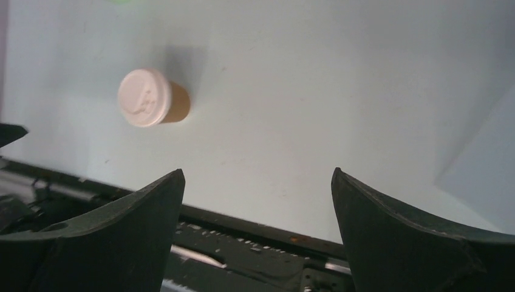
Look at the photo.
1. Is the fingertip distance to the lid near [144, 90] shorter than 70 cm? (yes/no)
Yes
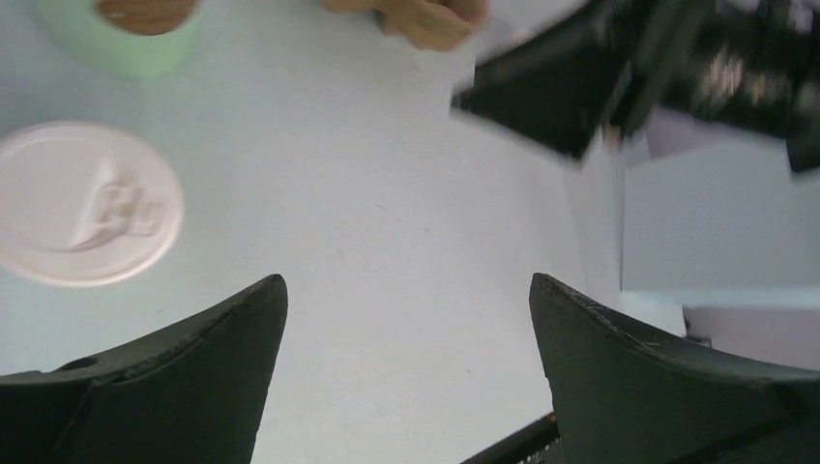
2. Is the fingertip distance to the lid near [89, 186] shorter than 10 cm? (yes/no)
No
